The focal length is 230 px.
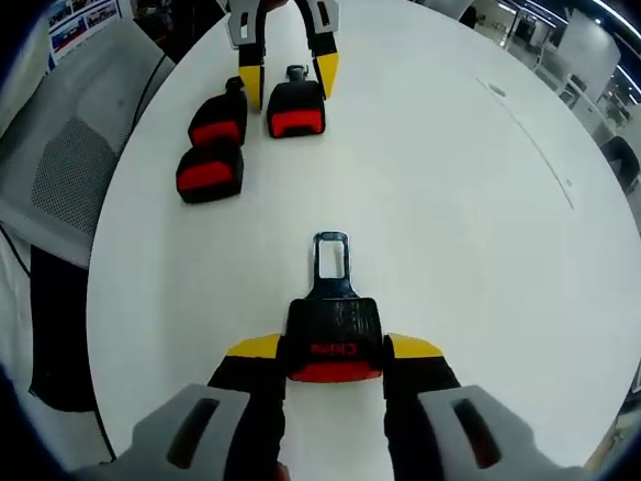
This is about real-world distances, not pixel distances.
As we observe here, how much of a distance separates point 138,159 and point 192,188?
138mm

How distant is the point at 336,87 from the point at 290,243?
0.22 m

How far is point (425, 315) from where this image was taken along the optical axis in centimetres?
13.9

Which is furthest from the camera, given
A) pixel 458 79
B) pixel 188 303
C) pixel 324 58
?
pixel 458 79

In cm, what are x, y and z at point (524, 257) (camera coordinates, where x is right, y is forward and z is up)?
(19.2, 15.7, -1.6)

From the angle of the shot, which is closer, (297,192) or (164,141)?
(297,192)

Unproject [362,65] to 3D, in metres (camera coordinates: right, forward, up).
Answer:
(0.066, 0.288, 0.276)

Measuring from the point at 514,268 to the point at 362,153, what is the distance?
175 millimetres

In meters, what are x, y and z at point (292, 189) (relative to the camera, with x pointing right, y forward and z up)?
(-0.022, 0.179, 0.040)

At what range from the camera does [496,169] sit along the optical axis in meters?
0.20

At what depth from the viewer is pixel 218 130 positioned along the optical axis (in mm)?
169

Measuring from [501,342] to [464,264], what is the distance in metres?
0.07

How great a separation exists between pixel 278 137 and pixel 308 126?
0.101 ft

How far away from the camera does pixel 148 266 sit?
0.490 ft

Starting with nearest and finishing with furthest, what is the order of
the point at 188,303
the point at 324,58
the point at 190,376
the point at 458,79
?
the point at 190,376
the point at 188,303
the point at 324,58
the point at 458,79

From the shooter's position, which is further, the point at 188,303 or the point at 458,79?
the point at 458,79

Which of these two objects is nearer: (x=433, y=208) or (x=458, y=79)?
(x=433, y=208)

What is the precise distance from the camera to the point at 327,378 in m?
0.10

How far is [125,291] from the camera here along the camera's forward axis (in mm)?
139

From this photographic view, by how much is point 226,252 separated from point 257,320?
53 mm

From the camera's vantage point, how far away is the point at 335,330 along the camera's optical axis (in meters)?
0.12

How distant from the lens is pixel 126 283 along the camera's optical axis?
142 millimetres

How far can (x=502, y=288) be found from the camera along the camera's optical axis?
14.6cm
